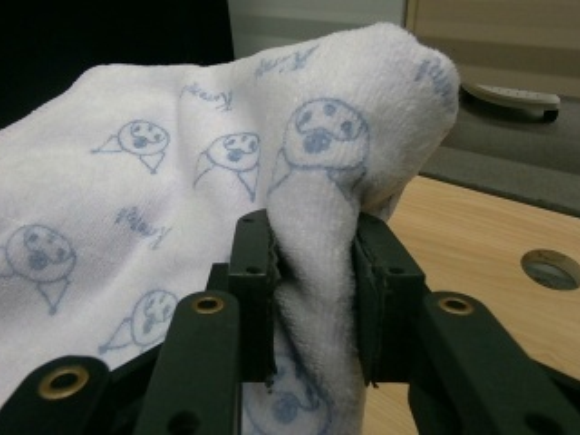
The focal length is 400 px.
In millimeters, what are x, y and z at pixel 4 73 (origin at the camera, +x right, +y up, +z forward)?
(-646, 326, 856)

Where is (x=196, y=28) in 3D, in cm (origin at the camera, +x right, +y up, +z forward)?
(-29.8, 60.2, 123.5)

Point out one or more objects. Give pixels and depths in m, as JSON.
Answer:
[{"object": "cloth", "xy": [162, 236], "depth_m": 0.112}]

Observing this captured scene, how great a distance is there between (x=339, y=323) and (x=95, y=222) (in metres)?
0.08

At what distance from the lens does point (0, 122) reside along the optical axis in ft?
2.91

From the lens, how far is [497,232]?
0.40 m

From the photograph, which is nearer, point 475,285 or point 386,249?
point 386,249

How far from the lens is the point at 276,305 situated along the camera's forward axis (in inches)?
3.62

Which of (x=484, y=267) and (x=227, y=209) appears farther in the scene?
(x=484, y=267)

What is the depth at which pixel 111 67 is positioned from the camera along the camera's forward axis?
177 mm

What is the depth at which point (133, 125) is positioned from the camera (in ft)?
0.51

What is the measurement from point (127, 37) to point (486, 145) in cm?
130.5

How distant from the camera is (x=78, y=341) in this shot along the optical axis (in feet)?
0.31

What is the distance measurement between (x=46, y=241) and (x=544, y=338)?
0.34 meters

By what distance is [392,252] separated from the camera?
8.3 cm

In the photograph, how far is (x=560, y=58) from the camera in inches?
45.01

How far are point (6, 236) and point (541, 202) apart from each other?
1.45 metres
